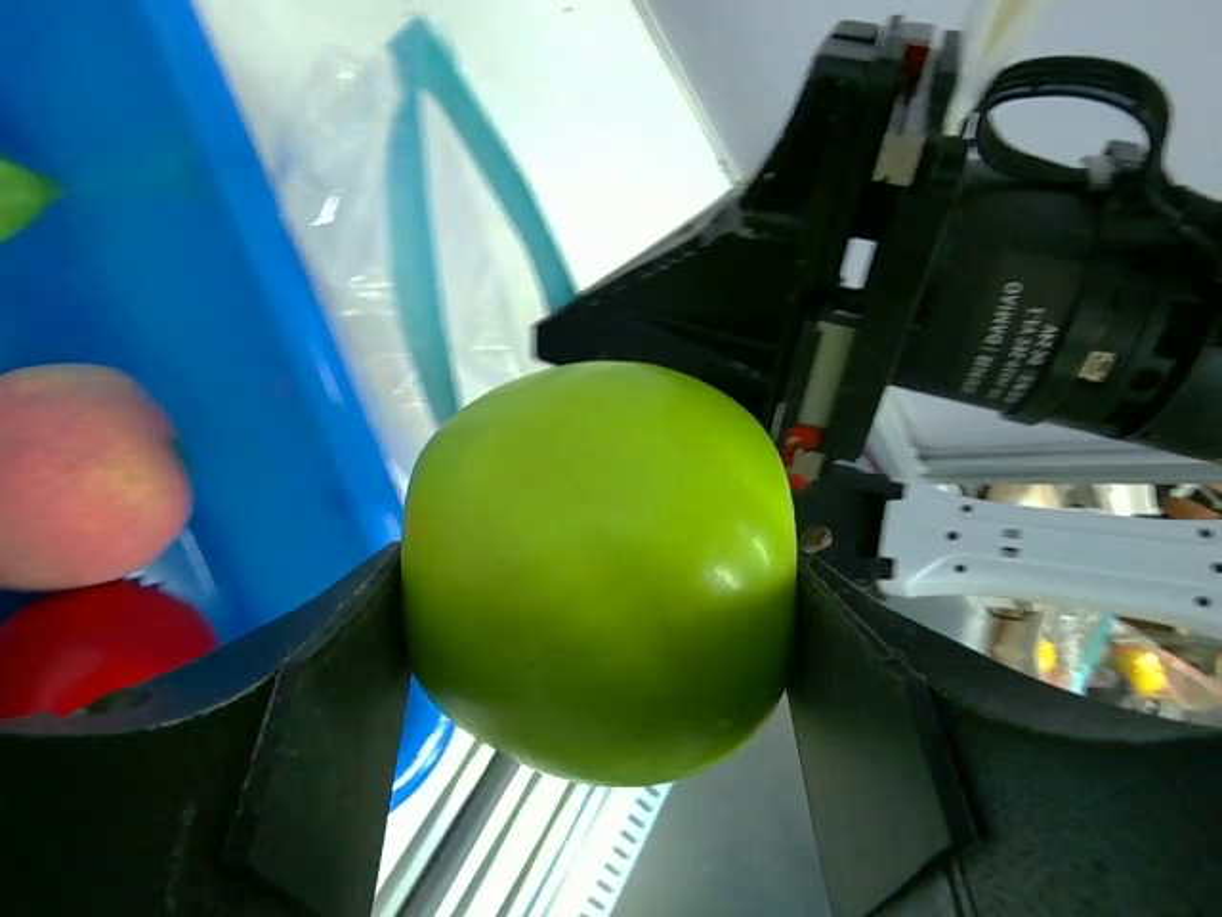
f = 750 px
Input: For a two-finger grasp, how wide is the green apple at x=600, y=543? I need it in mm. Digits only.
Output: 64
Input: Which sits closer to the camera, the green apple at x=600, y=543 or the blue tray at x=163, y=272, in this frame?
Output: green apple
